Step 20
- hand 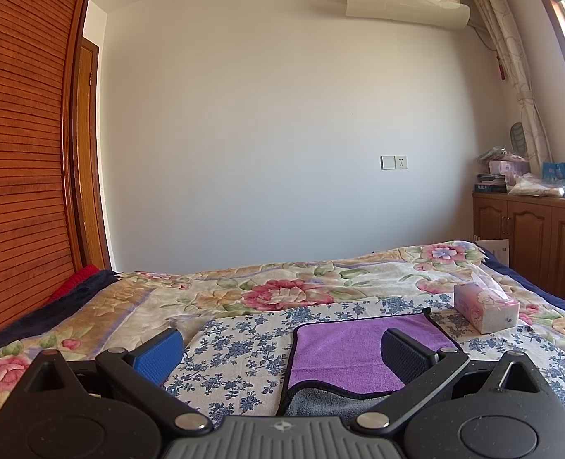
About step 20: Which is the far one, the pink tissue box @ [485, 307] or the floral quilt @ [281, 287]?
It's the floral quilt.
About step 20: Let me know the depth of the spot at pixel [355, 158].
The depth is 71.1 inches.
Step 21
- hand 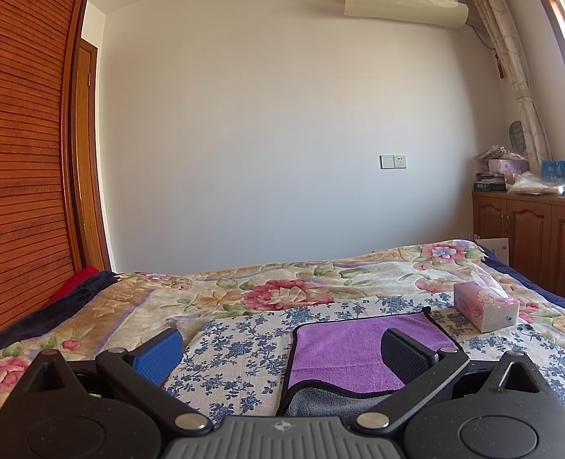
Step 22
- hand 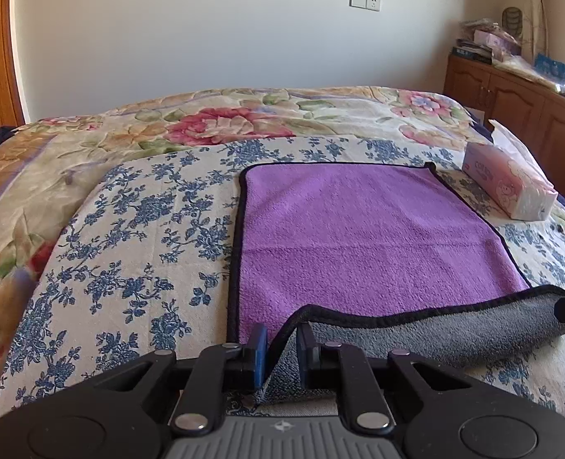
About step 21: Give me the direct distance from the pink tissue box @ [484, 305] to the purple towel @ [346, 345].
It's about 10.5 inches.
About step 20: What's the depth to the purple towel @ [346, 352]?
I'd say 18.8 inches.
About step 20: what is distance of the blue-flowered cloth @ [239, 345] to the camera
It's 21.6 inches away.
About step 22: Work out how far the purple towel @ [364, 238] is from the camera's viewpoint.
I'd estimate 10.9 inches.
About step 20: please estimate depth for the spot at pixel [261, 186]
Roughly 72.4 inches.
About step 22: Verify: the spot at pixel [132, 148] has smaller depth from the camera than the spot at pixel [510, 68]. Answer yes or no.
yes
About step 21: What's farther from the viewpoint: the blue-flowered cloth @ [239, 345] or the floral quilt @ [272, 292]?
The floral quilt, it's more distant.
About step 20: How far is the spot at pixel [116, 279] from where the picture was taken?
Approximately 37.8 inches.
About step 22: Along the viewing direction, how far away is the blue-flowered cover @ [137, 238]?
Estimated at 10.9 inches.
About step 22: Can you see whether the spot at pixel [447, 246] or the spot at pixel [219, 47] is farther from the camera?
It would be the spot at pixel [219, 47].
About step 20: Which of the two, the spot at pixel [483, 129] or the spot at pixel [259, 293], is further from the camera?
the spot at pixel [483, 129]
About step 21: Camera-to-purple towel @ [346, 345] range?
It's 19.7 inches away.
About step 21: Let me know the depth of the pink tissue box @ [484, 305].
About 18.1 inches from the camera.
